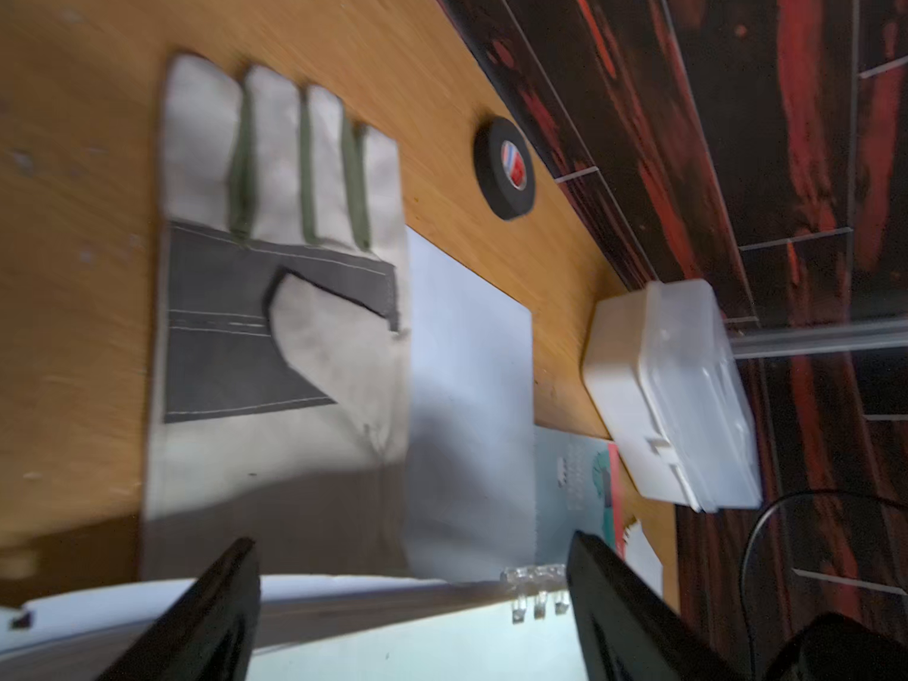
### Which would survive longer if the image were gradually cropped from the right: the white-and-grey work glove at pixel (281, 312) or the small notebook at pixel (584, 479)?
the white-and-grey work glove

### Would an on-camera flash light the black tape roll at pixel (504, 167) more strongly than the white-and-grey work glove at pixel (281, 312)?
no

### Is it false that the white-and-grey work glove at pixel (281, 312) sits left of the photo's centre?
no

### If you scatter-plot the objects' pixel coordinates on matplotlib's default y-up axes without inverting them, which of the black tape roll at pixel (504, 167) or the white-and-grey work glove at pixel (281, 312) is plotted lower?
the black tape roll

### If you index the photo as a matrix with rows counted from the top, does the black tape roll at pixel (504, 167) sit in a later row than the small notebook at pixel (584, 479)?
no

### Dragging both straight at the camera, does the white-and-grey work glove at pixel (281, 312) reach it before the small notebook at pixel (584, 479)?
yes

